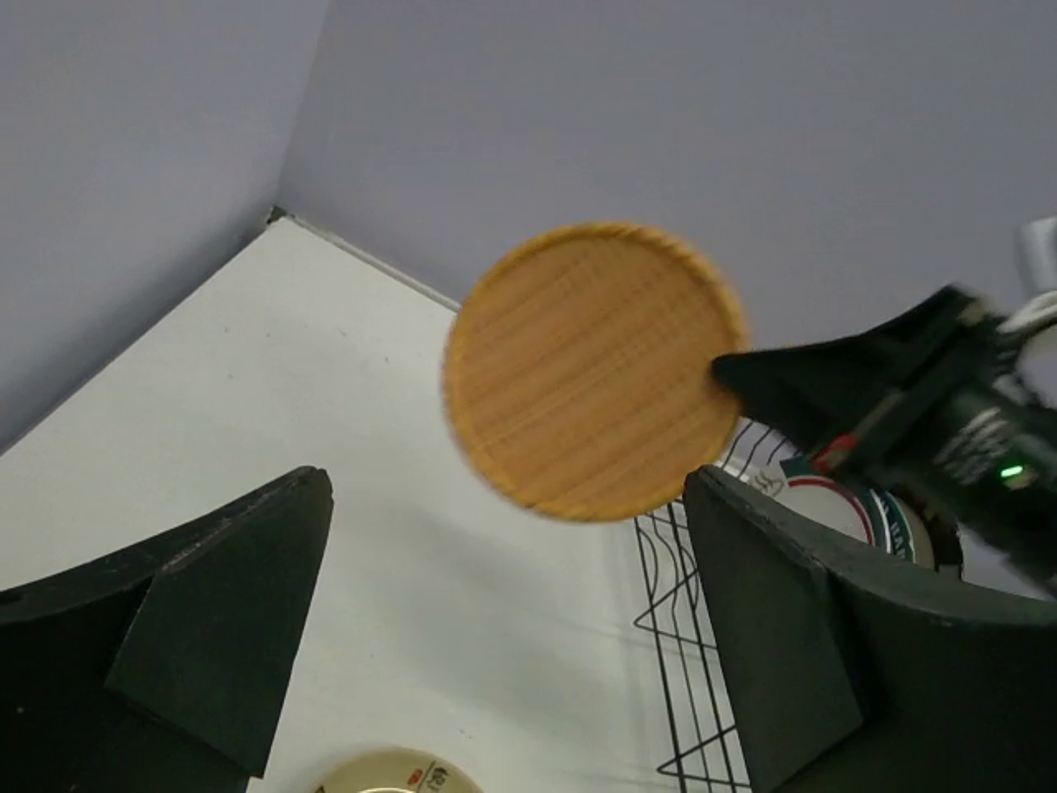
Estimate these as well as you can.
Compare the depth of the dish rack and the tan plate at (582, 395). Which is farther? The dish rack
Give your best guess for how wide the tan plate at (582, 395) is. 0.150 m
